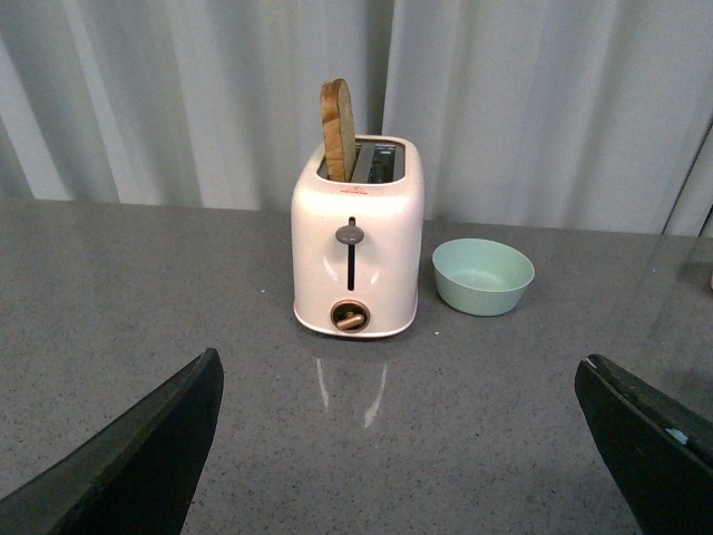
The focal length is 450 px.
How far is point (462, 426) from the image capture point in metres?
0.383

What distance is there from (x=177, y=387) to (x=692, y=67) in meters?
0.749

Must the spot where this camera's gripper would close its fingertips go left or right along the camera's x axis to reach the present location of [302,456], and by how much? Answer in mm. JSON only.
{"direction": "left", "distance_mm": 52}

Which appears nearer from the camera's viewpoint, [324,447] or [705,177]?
[324,447]

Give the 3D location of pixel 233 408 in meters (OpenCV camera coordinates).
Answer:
(-0.109, 0.120, 0.395)

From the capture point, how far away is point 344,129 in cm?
45.7

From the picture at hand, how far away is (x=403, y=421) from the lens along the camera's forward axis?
385 millimetres

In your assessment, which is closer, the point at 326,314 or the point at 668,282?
the point at 326,314

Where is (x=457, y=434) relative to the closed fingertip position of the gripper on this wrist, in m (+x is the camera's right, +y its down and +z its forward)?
(0.077, 0.114, 0.273)

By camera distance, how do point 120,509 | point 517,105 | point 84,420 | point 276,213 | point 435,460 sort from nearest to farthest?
point 120,509
point 435,460
point 84,420
point 517,105
point 276,213

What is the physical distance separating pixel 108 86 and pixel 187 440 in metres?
0.725

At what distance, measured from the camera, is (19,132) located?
0.712 meters

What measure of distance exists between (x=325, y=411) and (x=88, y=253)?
0.454m

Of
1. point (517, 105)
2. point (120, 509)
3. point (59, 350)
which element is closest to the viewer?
point (120, 509)

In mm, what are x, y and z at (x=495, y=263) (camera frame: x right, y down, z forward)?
(183, -14, 583)

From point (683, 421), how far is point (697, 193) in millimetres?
768

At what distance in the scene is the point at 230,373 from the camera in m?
0.431

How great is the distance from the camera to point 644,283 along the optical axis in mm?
591

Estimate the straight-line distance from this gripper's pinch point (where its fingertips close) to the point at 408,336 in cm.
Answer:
38.9

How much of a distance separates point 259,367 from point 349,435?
120 mm

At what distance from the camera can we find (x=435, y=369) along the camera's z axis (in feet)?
1.449

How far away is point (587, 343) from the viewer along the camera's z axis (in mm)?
481

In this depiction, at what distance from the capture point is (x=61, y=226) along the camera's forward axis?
0.705 m

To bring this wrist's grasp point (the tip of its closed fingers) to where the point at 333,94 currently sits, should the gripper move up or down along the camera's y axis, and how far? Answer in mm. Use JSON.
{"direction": "up", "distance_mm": 193}

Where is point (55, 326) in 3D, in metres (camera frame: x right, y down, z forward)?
(-0.336, 0.058, 0.492)

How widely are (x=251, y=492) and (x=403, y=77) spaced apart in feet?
1.760

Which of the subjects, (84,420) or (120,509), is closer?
(120,509)
